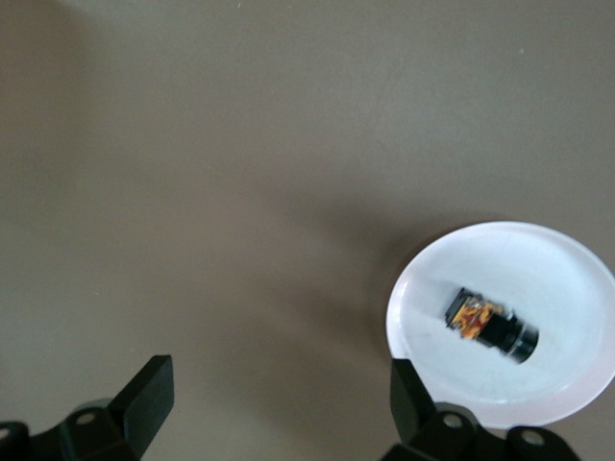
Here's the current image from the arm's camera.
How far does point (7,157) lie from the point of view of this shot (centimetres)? 43.0 cm
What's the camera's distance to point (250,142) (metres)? 0.354 m
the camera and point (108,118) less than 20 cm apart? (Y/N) N
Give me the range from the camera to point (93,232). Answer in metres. 0.418 m
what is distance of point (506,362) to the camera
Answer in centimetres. 32.8 cm
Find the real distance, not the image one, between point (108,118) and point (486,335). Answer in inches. 16.5 in
